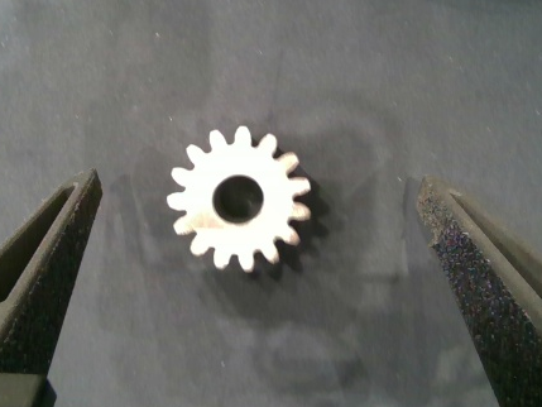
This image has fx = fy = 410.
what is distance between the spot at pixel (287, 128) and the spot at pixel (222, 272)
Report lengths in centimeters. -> 5.7 centimetres
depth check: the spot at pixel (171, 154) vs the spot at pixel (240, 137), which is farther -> The spot at pixel (171, 154)
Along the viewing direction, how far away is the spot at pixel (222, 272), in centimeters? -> 14.9 centimetres
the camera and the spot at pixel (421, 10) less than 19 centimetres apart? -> Yes
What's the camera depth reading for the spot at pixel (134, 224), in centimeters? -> 14.5 centimetres
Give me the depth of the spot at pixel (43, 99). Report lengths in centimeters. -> 13.9 centimetres
